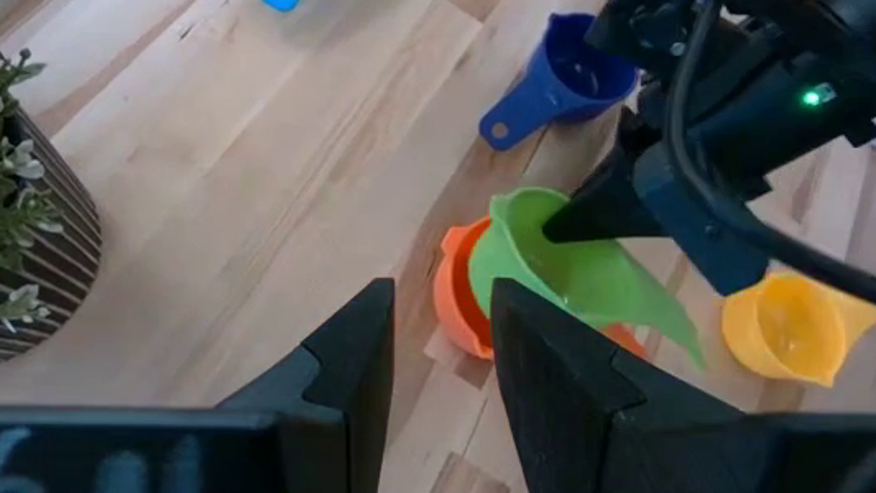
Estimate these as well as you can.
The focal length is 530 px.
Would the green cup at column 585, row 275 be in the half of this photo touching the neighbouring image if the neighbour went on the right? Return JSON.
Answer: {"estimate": "yes"}
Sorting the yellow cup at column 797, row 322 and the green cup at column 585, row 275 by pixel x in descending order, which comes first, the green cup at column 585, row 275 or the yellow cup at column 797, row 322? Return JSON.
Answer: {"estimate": "the yellow cup"}
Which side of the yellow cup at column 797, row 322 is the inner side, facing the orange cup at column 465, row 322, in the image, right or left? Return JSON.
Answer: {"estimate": "left"}
